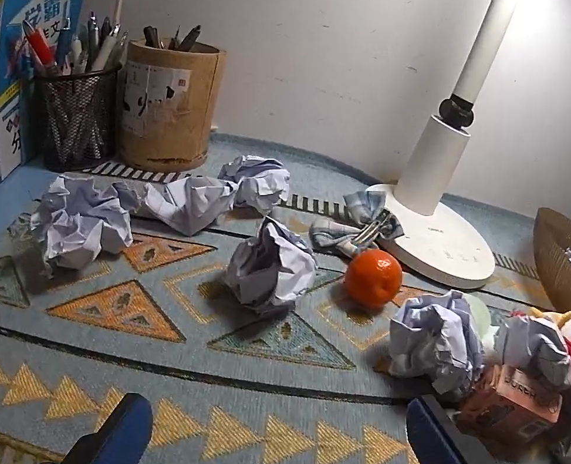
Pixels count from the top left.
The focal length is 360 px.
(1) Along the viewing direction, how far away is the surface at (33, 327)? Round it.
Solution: approximately 16 centimetres
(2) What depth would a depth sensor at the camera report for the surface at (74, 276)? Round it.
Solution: approximately 20 centimetres
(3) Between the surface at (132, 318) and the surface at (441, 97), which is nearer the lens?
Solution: the surface at (132, 318)
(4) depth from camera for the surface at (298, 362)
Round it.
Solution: approximately 19 centimetres
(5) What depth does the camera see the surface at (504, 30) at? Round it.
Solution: approximately 26 centimetres
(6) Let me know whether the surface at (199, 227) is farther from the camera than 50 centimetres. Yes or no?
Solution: no
